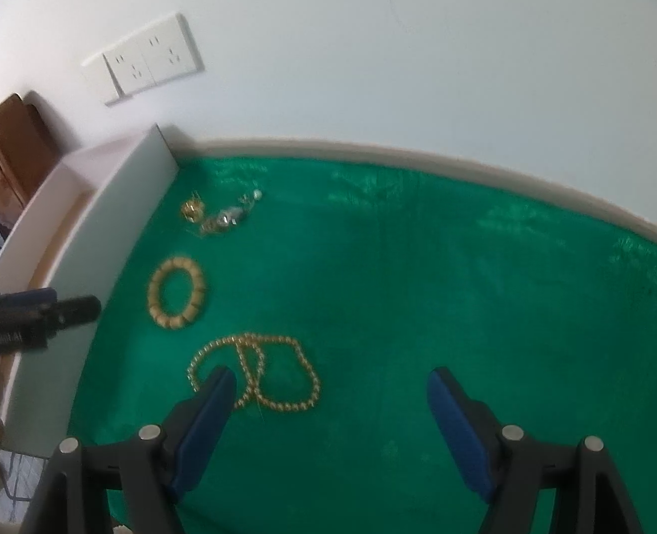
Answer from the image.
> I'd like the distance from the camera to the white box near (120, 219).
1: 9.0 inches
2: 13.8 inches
2
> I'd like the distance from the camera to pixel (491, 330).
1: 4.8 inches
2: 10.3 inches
2
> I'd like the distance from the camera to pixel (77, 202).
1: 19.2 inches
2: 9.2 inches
1
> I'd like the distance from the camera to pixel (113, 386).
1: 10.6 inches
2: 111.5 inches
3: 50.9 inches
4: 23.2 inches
1
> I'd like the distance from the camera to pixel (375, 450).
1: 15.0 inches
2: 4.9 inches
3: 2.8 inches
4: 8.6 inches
4
